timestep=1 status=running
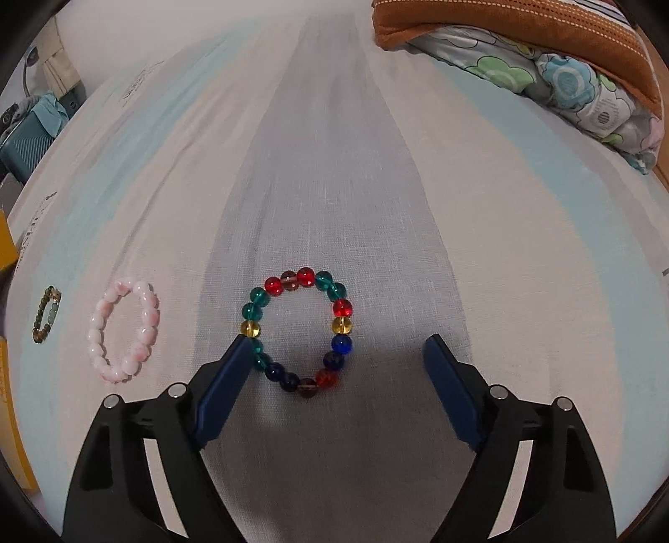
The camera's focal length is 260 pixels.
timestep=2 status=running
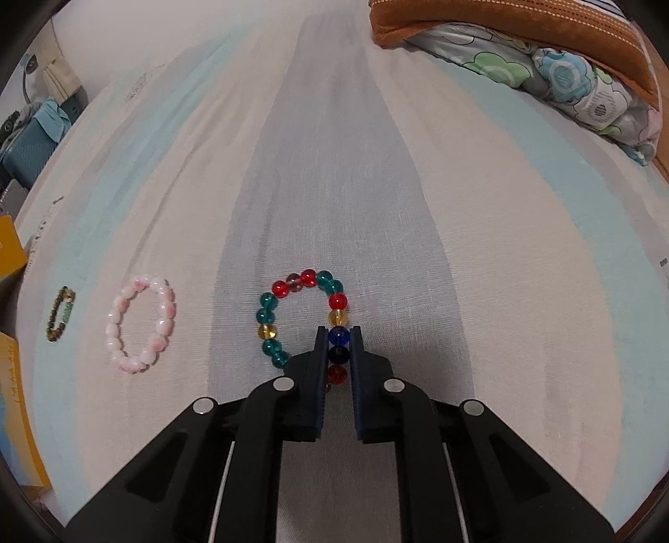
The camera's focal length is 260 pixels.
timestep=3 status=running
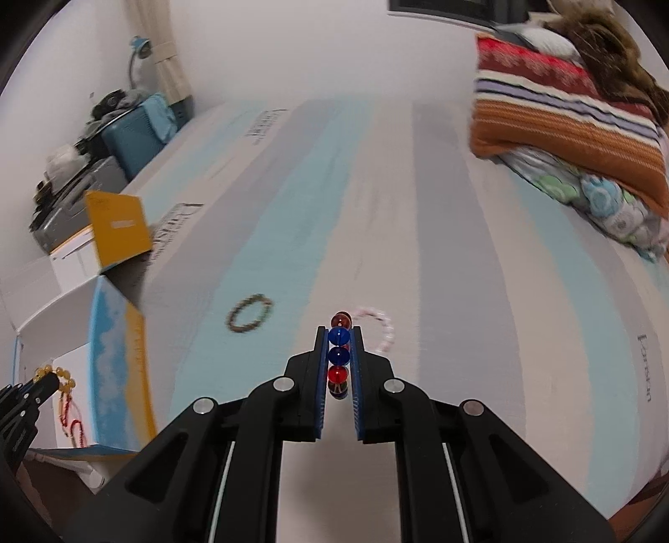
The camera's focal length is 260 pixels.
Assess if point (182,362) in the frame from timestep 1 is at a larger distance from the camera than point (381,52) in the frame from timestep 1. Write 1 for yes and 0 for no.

0

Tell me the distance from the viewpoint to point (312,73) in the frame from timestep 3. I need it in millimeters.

Approximately 829 millimetres.

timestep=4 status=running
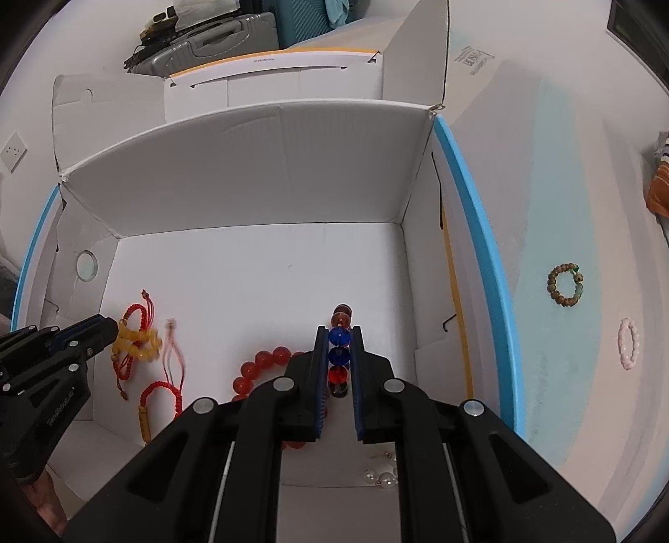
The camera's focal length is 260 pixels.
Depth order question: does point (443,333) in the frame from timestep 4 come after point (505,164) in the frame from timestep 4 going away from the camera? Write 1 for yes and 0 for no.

0

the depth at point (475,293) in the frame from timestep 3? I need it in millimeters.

Close to 344 millimetres.

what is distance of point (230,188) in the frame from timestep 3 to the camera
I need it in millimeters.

Roughly 570 millimetres from the viewpoint.

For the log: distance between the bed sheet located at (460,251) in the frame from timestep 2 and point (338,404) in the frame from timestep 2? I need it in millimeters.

It's about 122 millimetres.

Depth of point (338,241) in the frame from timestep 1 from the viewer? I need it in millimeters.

About 155 millimetres.

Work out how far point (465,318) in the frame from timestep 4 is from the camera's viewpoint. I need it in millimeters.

Around 105 millimetres.

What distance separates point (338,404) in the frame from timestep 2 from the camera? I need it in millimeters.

Looks like 120 millimetres.

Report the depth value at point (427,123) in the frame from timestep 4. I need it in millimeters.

It's roughly 132 millimetres from the lens.

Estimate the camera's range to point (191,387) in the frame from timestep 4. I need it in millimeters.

Maybe 168 millimetres.

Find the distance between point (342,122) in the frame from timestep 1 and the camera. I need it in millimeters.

230 millimetres from the camera.

